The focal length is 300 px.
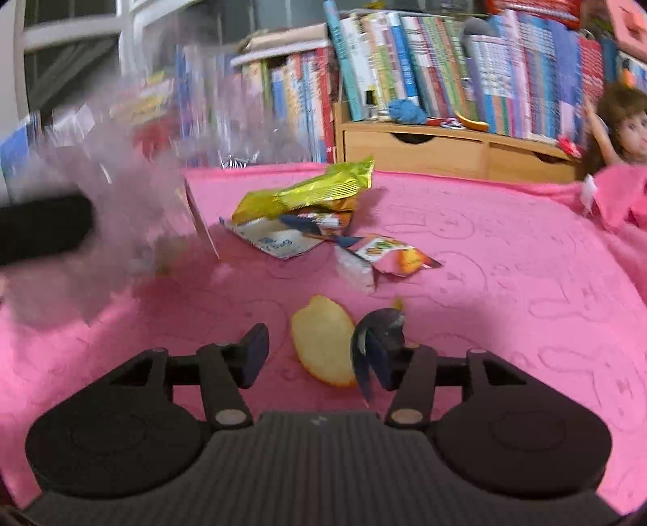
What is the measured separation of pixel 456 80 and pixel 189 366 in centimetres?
54.5

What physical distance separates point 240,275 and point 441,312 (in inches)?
6.48

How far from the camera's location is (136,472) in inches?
1.37

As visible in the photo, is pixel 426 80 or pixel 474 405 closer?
pixel 474 405

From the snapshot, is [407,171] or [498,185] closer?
[498,185]

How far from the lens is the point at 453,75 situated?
0.409 m

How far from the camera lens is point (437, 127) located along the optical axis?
427 mm

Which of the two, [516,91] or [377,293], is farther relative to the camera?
[516,91]

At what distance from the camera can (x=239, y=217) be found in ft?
0.928

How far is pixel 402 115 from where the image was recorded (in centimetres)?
43.7

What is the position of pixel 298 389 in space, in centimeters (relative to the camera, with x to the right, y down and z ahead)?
(-1.3, 7.2, 15.7)

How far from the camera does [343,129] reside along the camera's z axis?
474 millimetres

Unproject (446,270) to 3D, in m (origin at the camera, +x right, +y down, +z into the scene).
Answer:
(0.104, 0.009, 0.236)

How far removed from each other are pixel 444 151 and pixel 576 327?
1.145 ft

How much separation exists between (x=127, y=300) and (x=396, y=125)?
44.4 centimetres

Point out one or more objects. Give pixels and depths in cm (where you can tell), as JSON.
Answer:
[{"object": "snack bag", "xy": [307, 194], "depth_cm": 24.7}, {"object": "pale yellow peel", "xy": [323, 340]}, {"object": "orange packet", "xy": [387, 254], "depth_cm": 21.4}, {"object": "pink blanket", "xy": [505, 283], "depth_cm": 21.5}, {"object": "white wrapper", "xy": [275, 242], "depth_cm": 29.0}, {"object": "dark foil scrap", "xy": [382, 323]}]

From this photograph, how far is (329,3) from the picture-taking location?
381 mm

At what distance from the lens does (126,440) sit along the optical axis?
4.2 centimetres
